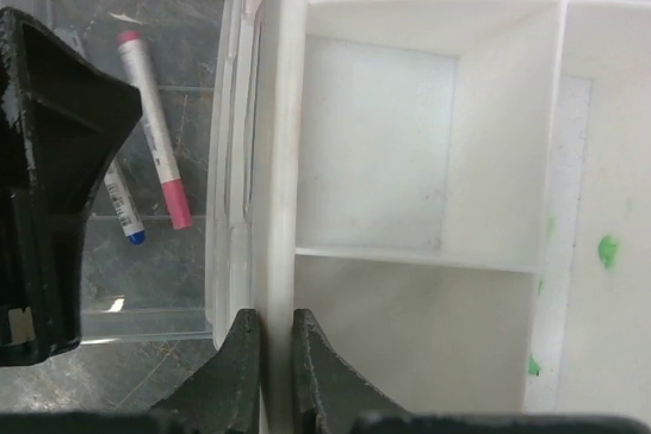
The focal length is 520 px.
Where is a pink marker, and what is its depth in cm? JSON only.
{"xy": [130, 43], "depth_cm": 32.3}
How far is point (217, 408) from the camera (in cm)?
7.8
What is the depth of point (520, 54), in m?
0.16
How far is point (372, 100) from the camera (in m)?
0.18
